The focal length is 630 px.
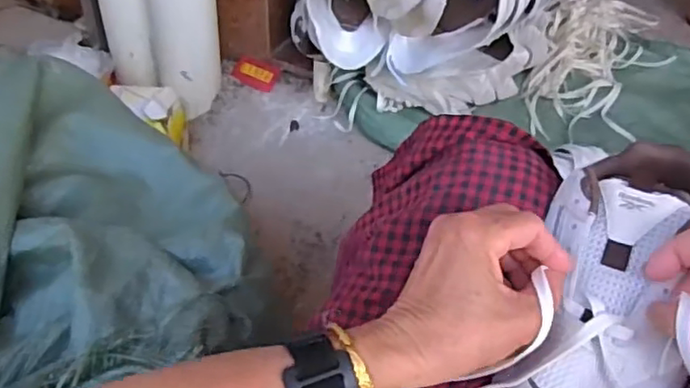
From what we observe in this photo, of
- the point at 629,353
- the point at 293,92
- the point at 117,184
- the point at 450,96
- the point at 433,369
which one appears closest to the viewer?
the point at 433,369

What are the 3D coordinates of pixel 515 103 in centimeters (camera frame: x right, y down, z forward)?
(28.4, -15.2, 104.9)

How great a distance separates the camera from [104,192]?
29.33 inches

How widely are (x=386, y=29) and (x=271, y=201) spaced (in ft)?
1.06

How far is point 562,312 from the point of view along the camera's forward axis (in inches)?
15.30

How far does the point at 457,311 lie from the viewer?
0.34 metres

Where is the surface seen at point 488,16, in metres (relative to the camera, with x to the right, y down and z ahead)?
(0.197, -0.244, 0.864)

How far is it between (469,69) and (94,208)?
56.6 centimetres

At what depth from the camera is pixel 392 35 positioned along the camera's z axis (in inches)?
36.17

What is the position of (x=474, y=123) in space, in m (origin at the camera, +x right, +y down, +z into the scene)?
(0.096, -0.052, 0.463)

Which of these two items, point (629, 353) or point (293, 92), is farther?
point (293, 92)

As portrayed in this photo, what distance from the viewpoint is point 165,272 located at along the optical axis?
580mm

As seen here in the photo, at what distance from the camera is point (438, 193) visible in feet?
1.42

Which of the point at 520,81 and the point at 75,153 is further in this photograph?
the point at 520,81

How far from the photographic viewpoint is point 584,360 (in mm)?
372

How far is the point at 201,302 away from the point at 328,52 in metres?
0.50

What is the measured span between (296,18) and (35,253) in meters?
0.59

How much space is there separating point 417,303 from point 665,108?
0.88m

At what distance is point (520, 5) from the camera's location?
33.01 inches

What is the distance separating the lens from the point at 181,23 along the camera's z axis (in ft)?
3.35

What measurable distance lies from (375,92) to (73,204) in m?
0.49

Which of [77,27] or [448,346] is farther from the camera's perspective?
[77,27]

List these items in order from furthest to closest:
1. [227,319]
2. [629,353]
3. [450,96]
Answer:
[450,96]
[227,319]
[629,353]
